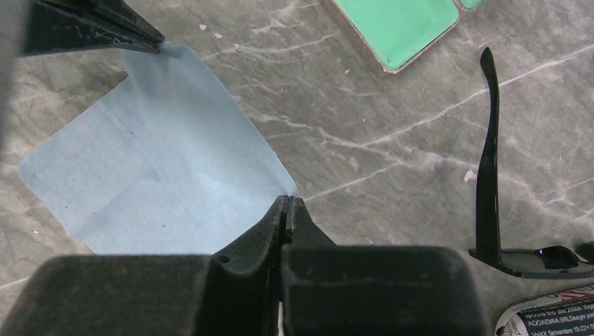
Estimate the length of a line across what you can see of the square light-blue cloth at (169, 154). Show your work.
True span ~ 12.9 cm
Opposite edges: (69, 235), (234, 102)
Span in the image = sqrt((234 - 69)**2 + (235 - 102)**2) = 212 px
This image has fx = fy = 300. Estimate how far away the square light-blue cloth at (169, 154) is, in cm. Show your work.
Distance from the camera = focal length * true span / span in the image = 300 * 12.9 / 212 = 18.3 cm
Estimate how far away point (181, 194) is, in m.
0.19
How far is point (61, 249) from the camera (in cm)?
18.2
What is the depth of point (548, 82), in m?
0.23
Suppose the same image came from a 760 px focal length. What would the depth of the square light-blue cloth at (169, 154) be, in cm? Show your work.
Distance from the camera = focal length * true span / span in the image = 760 * 12.9 / 212 = 46.2 cm
